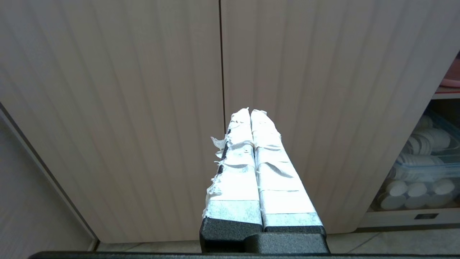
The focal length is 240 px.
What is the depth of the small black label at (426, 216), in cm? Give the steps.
Physical size ≈ 6.9 cm
Opposite edges: (415, 216), (436, 216)
Size in the image = 436 - 415 = 21 px
Distance = focal length × physical size / size in the image = 240 × 6.9 / 21 = 78.9 cm
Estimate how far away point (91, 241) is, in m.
0.792
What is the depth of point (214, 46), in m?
0.383
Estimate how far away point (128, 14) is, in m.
0.348
